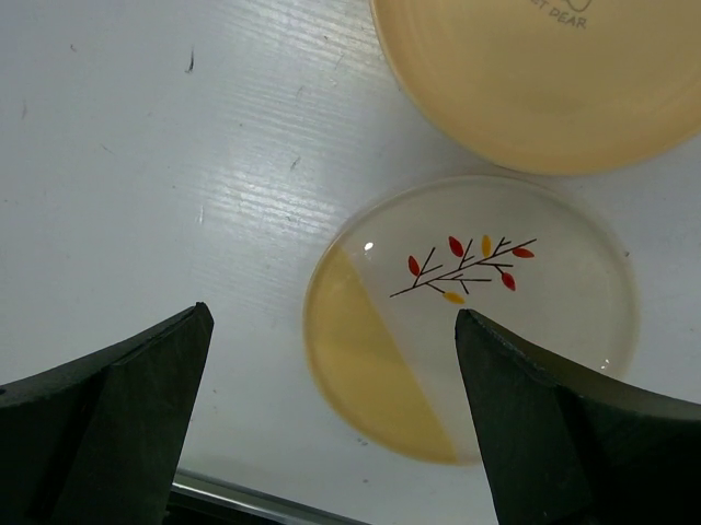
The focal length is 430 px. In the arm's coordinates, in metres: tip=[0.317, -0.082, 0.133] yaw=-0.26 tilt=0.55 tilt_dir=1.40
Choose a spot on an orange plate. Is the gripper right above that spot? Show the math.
Orange plate: pixel (551, 86)
Going straight down, the gripper lands at: (352, 229)
Gap right in the picture ≈ 0.106 m
Gap up in the picture ≈ 0.081 m
Picture right, in the arm's axes = (cos(yaw), sin(yaw)) = (cos(-0.26), sin(-0.26)) = (0.966, -0.257)
Picture up, in the arm's axes = (-sin(yaw), cos(yaw)) = (0.257, 0.966)
Move = gap right · picture right + gap up · picture up = 0.106 · (0.966, -0.257) + 0.081 · (0.257, 0.966) = (0.123, 0.051) m
Target = tip + move = (0.317, -0.082) + (0.123, 0.051) = (0.440, -0.031) m
Length of the move = √(0.123² + 0.051²) = 0.133 m
Lined up (within 0.02 m)? 0.133 ≥ 0.02, so no
